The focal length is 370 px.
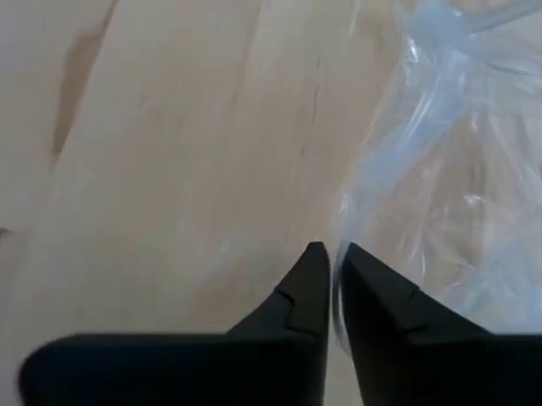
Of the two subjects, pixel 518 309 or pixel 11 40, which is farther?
pixel 518 309

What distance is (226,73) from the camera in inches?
4.92

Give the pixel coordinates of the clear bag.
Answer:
(338, 244)

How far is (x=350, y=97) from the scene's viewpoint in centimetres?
14.4

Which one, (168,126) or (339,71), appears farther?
(339,71)

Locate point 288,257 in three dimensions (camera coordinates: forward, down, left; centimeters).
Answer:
(12.1, 1.8, -0.6)

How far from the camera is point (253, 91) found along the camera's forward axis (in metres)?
0.127

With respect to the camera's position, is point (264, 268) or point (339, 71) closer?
point (264, 268)

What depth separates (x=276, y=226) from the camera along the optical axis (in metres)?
0.121

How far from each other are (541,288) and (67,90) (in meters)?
0.216

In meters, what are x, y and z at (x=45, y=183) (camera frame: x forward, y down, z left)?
(0.099, -0.005, 0.058)

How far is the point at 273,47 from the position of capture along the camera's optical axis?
0.134 meters

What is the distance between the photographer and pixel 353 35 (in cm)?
15.1

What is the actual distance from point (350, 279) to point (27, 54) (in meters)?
0.104

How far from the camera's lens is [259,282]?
115 mm

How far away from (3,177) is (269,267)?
0.243 ft

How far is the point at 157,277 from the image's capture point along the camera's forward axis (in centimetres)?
10.5
